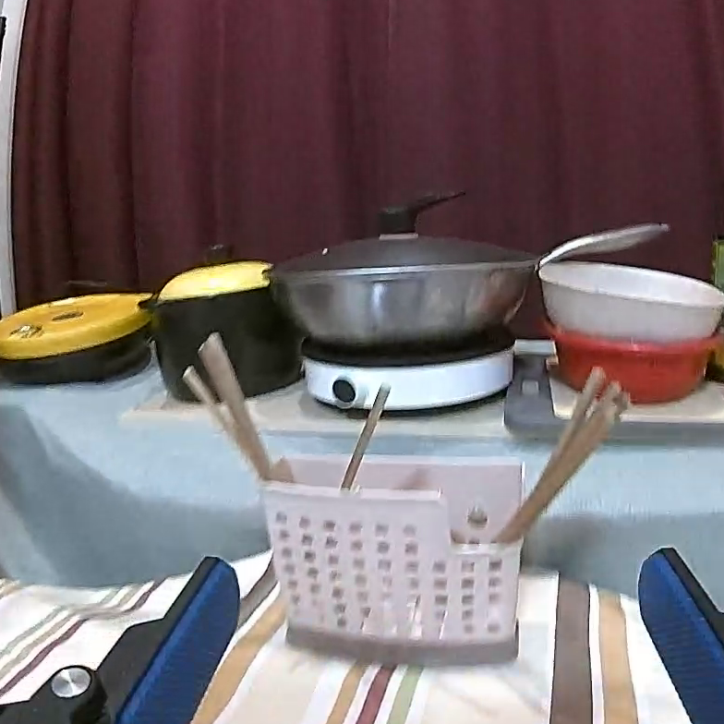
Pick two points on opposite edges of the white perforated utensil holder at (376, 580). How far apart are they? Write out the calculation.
Physical span: about 15.8 cm
Edge pixels: (389, 662), (393, 459)
Span in pixels = sqrt((393 - 389)^2 + (662 - 459)^2) = 203 px
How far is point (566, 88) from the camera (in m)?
0.85
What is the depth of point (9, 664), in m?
0.35
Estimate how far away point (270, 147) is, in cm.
99.4
